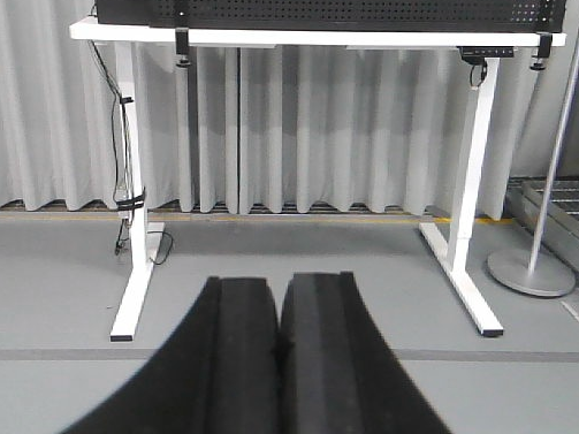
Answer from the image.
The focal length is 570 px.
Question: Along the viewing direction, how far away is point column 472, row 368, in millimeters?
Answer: 1546 millimeters

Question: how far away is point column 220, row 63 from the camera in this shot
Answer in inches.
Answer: 79.4 inches

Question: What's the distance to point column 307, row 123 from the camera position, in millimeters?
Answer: 2131 millimeters

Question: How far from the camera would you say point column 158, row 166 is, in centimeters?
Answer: 221.3 centimeters

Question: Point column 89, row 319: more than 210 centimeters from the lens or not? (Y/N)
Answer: N

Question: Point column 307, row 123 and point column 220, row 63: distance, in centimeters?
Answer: 39.6 centimeters

